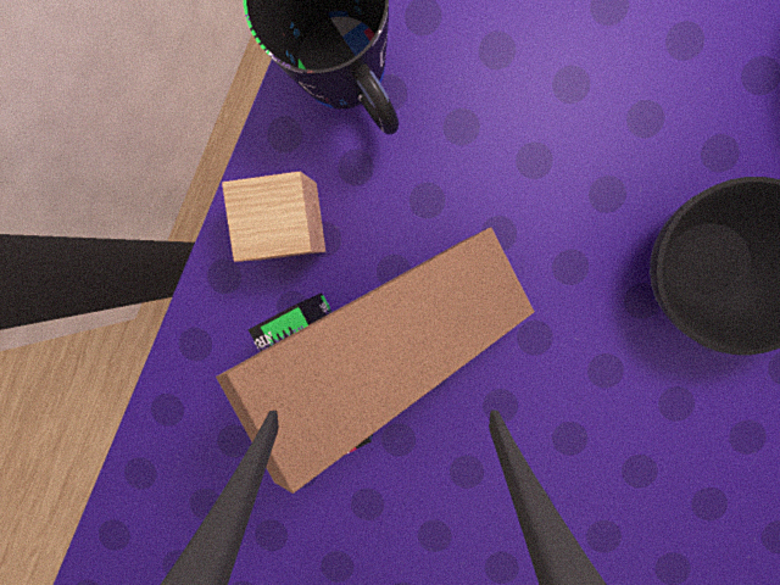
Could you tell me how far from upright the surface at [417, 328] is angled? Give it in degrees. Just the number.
55
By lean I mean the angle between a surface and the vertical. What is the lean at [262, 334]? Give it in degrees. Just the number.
90
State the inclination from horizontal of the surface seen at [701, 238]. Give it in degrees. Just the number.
2
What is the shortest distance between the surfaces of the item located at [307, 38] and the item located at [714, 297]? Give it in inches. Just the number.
6.5
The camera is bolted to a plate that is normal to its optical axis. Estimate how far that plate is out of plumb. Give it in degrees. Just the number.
84
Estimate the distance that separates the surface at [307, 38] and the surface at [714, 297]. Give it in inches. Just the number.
12.5
